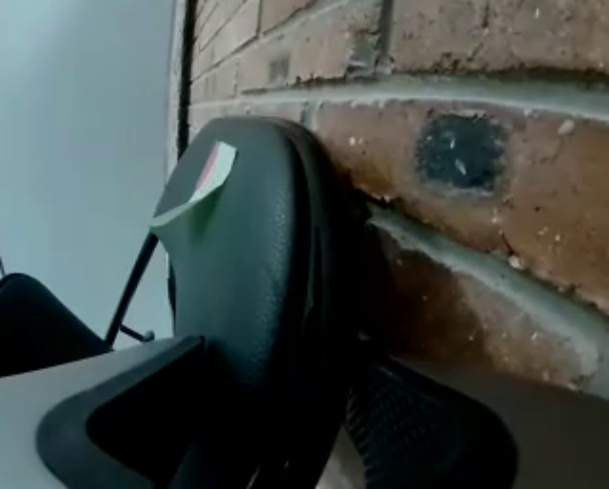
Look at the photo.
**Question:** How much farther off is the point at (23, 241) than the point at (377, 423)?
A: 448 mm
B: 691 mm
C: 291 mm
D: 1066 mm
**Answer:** A

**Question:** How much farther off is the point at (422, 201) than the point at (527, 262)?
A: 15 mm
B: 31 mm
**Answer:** B

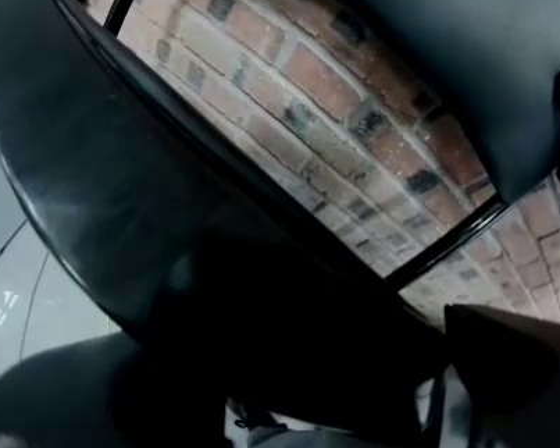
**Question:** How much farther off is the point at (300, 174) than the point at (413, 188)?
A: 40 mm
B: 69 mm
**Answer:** B

